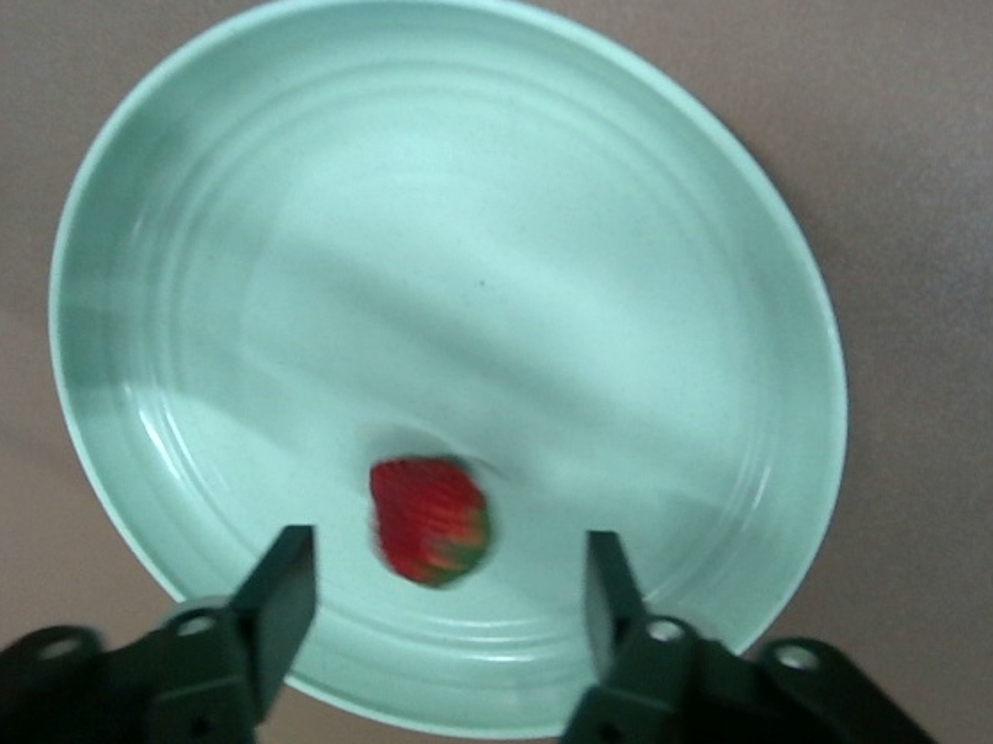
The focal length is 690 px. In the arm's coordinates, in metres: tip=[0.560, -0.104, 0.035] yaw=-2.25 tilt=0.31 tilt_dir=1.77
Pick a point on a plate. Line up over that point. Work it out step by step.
Plate: pixel (450, 125)
Going straight down, the gripper lands at: (459, 559)
Offset right in the picture ≈ -0.003 m
Offset up in the picture ≈ 0.104 m
Picture right, in the arm's axes = (cos(yaw), sin(yaw)) = (cos(-2.25), sin(-2.25)) = (-0.628, -0.778)
Picture up, in the arm's axes = (-sin(yaw), cos(yaw)) = (0.778, -0.628)
Move = offset right * picture right + offset up * picture up = -0.003 * (-0.628, -0.778) + 0.104 * (0.778, -0.628) = (0.083, -0.063) m
New position = tip + move = (0.560, -0.104) + (0.083, -0.063) = (0.643, -0.167) m
Length of the move = sqrt(0.083^2 + (-0.063)^2) = 0.104 m
Lined up before moving (within 0.02 m)? 0.104 >= 0.02, so no
